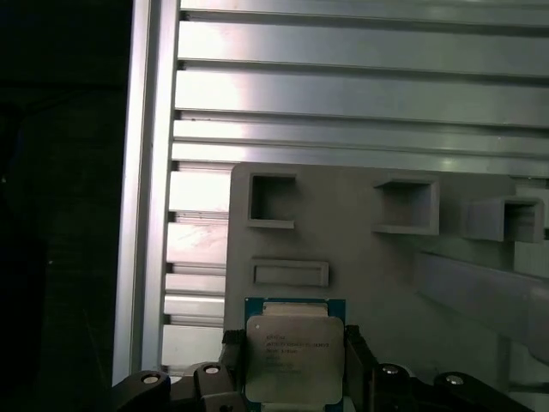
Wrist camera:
The camera sees the spot at [304, 210] at a depth of 10 inches.
The difference in camera distance, the spot at [290, 160] minus the cpu at [294, 356], is 5 inches.
The camera sees the spot at [271, 289] at a depth of 10 inches.
As far as I can tell, the spot at [404, 75] is 11 inches from the camera.
As far as I can tell, the spot at [78, 315] is 43 inches from the camera.
The distance from the spot at [274, 128] to the cpu at [294, 356] is 7 inches.
